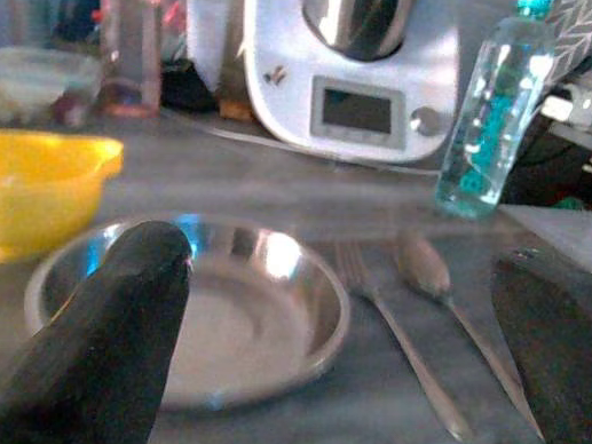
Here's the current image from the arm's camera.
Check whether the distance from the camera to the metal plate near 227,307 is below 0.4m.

Yes

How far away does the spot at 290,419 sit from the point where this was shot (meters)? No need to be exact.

0.22m

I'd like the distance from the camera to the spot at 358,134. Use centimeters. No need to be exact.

58cm

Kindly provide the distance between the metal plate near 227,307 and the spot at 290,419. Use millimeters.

79mm

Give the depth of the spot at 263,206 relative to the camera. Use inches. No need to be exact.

16in

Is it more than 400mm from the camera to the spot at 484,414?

No

